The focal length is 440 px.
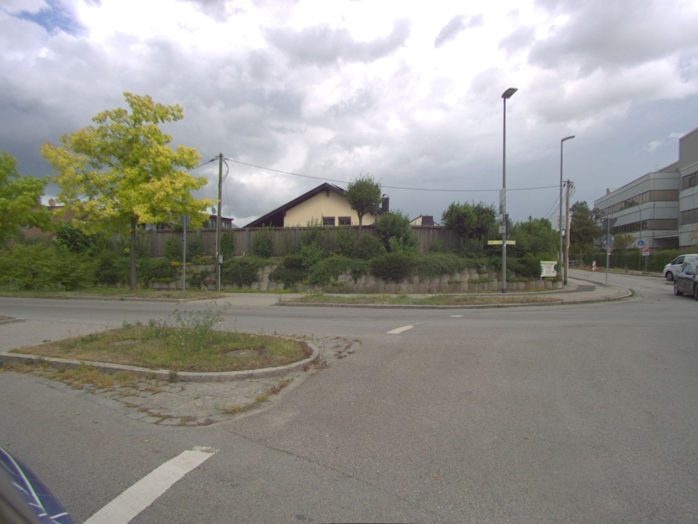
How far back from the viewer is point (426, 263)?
63.0 feet

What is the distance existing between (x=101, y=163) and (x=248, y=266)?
7.40 m

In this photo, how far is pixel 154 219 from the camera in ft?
49.5

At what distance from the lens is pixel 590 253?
63993mm

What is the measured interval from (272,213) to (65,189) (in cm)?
2516

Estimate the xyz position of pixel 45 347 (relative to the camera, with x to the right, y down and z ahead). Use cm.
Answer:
(-444, 122, 659)

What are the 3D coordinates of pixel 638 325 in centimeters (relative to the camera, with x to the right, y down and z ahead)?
(601, 129, 878)

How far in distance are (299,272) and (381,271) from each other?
4.04 meters

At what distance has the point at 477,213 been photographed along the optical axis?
22.0 meters

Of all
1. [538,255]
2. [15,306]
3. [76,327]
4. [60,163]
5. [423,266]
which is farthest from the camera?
[538,255]

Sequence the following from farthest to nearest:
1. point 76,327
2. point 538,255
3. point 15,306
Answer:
1. point 538,255
2. point 15,306
3. point 76,327

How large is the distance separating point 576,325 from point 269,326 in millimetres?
6365

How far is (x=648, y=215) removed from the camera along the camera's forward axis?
6567 centimetres

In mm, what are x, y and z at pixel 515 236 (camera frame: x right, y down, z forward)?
(7805, -1136, 20008)

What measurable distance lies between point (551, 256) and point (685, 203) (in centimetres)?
4685

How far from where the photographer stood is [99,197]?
15631mm

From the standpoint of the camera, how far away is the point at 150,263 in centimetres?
2375

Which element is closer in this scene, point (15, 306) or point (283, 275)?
point (15, 306)

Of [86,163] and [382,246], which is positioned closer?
[86,163]

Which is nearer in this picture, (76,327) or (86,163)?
(76,327)

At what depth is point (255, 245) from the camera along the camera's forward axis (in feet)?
75.8

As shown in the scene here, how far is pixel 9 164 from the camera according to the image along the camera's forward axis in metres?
20.6

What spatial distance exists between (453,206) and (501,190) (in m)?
3.31
